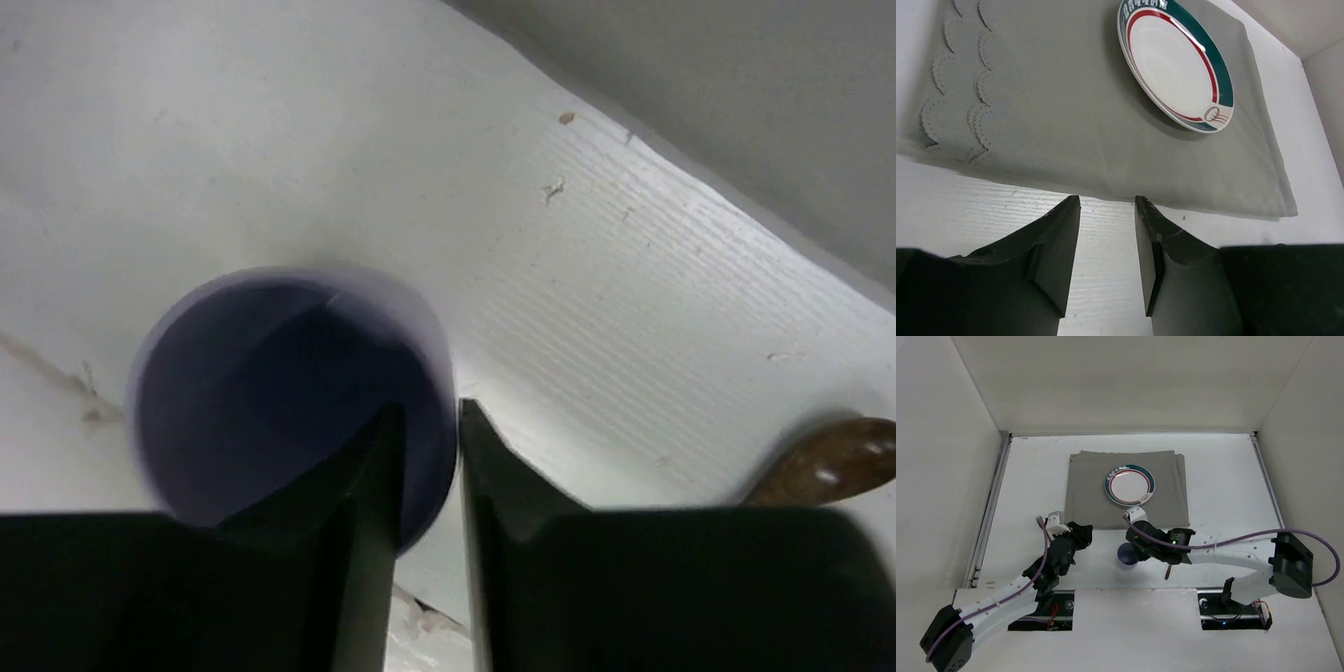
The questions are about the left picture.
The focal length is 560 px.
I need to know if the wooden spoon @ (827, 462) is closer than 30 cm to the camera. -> yes
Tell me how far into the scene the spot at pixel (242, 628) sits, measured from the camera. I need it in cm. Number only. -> 5.0
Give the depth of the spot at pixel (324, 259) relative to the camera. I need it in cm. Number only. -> 22.4
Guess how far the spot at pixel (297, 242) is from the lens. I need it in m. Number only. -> 0.223
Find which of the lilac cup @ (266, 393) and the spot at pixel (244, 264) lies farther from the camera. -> spot at pixel (244, 264)
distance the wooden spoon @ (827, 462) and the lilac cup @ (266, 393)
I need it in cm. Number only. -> 21.0
